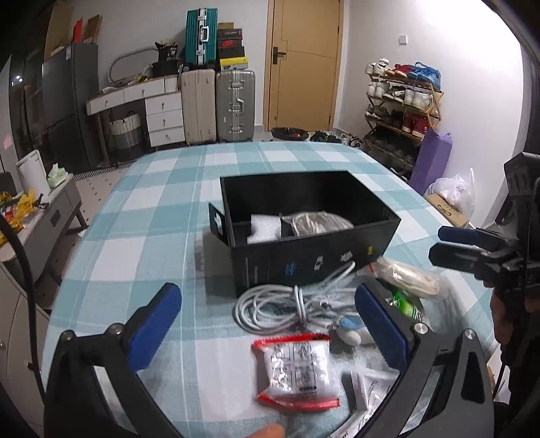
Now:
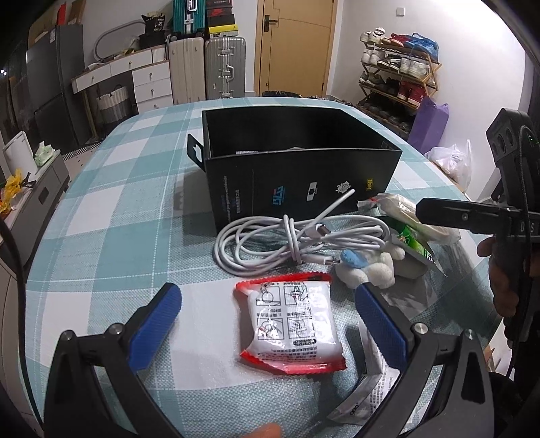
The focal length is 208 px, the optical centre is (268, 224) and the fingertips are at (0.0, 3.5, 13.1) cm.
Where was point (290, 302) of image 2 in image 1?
[297, 359]
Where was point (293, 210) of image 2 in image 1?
[302, 278]
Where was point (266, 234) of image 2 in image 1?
[279, 300]
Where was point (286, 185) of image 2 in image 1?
[297, 261]
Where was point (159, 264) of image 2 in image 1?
[186, 321]
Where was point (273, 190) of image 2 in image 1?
[286, 265]
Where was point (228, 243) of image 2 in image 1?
[247, 306]
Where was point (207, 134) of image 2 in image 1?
[226, 202]
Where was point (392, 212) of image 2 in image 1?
[386, 279]
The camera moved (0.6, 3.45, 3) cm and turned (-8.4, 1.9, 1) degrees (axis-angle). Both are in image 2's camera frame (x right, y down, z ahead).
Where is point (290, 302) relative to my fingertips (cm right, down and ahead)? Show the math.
In image 1: (297, 359)
Lens distortion: too large to triangulate
Estimated depth ~ 11.2 cm
Right of the camera ~ 1.2 cm
Down from the camera ~ 4.5 cm
Offset = (right, down, depth) - fingertips = (1.2, 4.5, 11.2) - (0.0, 3.5, 13.1) = (1.2, 1.0, -1.9) cm
Between the fingers? yes
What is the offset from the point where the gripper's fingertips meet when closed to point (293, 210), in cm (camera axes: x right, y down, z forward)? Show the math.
In image 1: (302, 278)
Lens distortion: small
Without the rotation = (302, 278) rotated by (8.4, -1.9, -1) degrees = (295, 246)
Parallax in y = 246 - 210 = 36 px
Pixels from centre = 246 - 224 = 22 px
Depth = (focal length * move down - pixels from centre * move ahead) / parallax = (208 * 3.45 - 22 * 3) / 36 = (717.6 - 66) / 36 = 651.6 / 36 = 18.1 cm
Right of the camera = (x - centre x) * depth / focal length = (293 - 268) * 18.1 / 208 = 2.2 cm
Down from the camera = (y - centre y) * depth / focal length = (210 - 224) * 18.1 / 208 = -1.2 cm
Offset = (right, down, depth) - fingertips = (2.2, -1.2, 18.1) - (0.0, 3.5, 13.1) = (2.2, -4.7, 5.0) cm
Between the fingers? no
